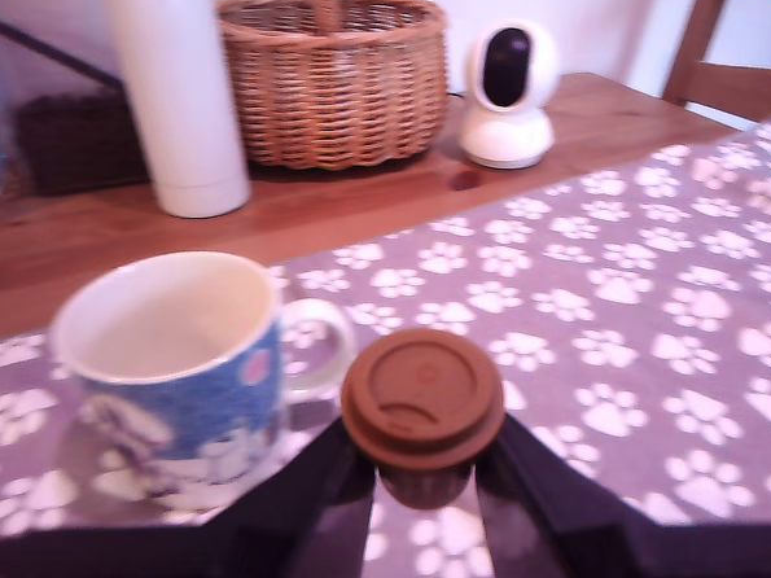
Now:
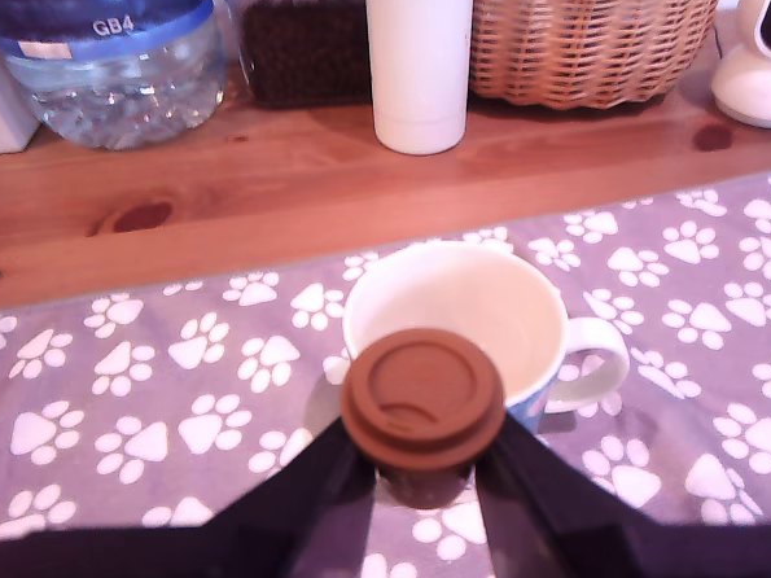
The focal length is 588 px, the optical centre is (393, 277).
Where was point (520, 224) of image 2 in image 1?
[295, 261]
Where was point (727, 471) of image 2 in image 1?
hidden
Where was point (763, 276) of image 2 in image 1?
[500, 275]
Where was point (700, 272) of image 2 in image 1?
[449, 279]
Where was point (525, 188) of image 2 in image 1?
[303, 234]
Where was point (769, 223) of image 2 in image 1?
[505, 236]
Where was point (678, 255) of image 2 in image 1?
[431, 269]
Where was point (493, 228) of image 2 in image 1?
[269, 268]
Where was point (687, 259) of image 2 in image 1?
[439, 271]
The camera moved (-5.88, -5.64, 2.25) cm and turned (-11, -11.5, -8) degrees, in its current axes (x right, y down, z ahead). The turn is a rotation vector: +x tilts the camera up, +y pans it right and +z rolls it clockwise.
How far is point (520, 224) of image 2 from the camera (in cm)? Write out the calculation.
In image 1: (295, 261)
Lens distortion: small
Without the rotation = (295, 261) rotated by (11, 11.5, 8) degrees = (424, 141)
Disparity in x = 424 - 520 = -96 px
Pixels from centre = 424 - 393 = 31 px
Depth = (focal length * move right - pixels from centre * move ahead) / disparity = (588 * (-5.88) - 31 * 2.25) / (-96) = (-3457.44 - 69.75) / (-96) = -3527.19 / (-96) = 36.7 cm
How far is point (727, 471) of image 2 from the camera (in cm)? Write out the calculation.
In image 1: hidden, so can't triangulate
Depth by eye: about 24.6 cm
